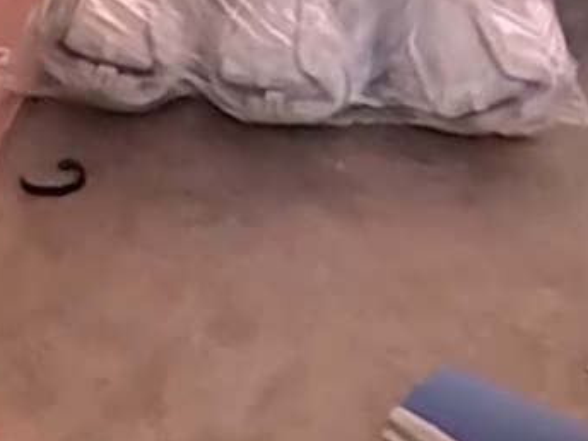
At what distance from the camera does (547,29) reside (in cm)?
105.9

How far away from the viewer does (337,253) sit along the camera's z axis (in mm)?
1074

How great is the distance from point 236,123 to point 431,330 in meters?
0.283

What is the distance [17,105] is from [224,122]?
0.665 feet

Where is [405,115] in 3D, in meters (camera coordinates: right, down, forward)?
(0.098, -0.092, 1.060)

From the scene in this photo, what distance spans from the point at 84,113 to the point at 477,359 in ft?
1.406

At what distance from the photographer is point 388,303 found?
96.3cm

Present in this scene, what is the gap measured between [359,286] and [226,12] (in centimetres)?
26.8

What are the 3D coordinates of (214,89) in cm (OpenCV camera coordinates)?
(-7.1, -11.7, 107.7)

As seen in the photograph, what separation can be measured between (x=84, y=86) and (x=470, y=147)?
35.2 cm

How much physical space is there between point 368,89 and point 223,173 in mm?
154

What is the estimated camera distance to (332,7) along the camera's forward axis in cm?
107.4

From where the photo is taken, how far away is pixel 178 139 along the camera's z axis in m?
1.101

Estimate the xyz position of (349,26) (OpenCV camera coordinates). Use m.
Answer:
(0.050, -0.173, 1.077)

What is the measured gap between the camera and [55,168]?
43.51 inches

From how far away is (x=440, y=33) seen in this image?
1.083 metres

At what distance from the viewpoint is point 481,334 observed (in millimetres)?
959

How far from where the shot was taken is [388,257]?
1.065 m
